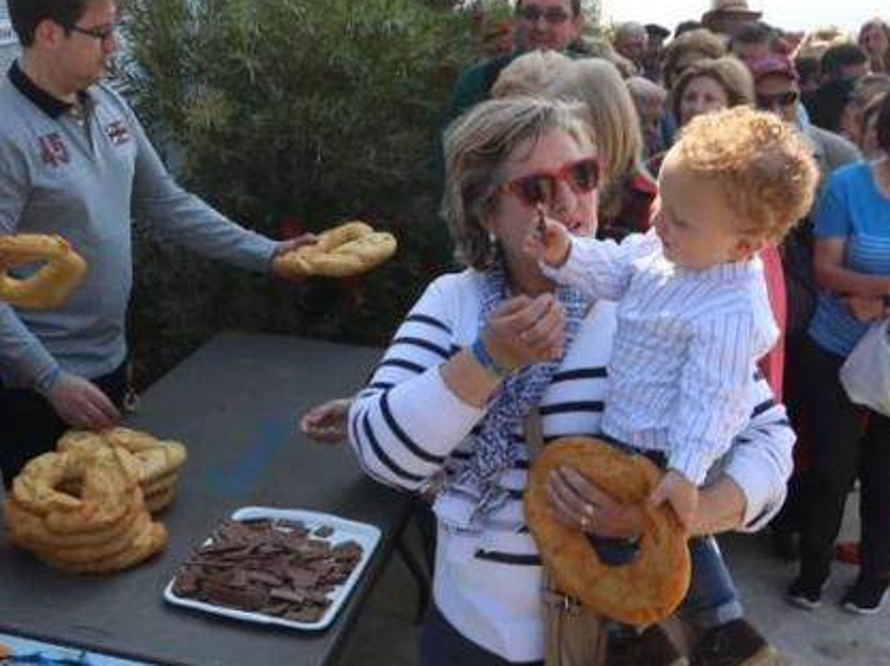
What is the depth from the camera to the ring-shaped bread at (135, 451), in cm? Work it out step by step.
Edges: (63, 436), (180, 469)
Actual span across the line of sight ≈ 28.0 cm
Span in pixels = √((180 - 63)² + (469 - 436)²) = 122 px
Focal length ≈ 1280 px
Distance from the camera = focal length · actual span / span in pixels = 1280 · 28.0 / 122 = 293.8 cm
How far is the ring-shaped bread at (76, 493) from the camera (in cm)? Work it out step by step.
Edges: (4, 504), (142, 492)
Actual span across the line of sight ≈ 28.5 cm
Span in pixels = √((142 - 4)² + (504 - 492)²) = 139 px
Distance from the camera = focal length · actual span / span in pixels = 1280 · 28.5 / 139 = 262.4 cm
